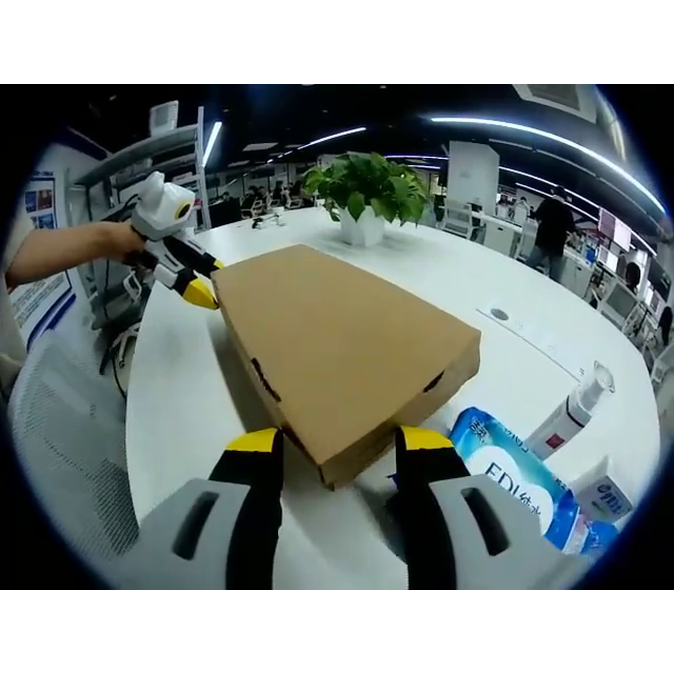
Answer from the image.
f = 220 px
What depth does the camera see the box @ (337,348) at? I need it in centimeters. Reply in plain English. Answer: It's about 13.8 cm away.
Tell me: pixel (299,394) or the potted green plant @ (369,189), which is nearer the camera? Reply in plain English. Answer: The closer one is pixel (299,394).
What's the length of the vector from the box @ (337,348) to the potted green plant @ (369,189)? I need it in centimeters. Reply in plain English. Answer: The distance is about 52.5 cm.
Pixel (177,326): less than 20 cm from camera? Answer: Nope
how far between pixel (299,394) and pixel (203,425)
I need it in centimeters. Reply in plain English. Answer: 15.5 cm
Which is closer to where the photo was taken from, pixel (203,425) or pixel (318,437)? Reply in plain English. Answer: It's pixel (318,437).
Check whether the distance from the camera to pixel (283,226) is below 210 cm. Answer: Yep
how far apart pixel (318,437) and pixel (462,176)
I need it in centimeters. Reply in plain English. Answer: Estimated: 596.0 cm.
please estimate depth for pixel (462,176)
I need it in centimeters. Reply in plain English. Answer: About 364.0 cm from the camera.
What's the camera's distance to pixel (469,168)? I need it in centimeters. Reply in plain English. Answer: Estimated at 340.4 cm.
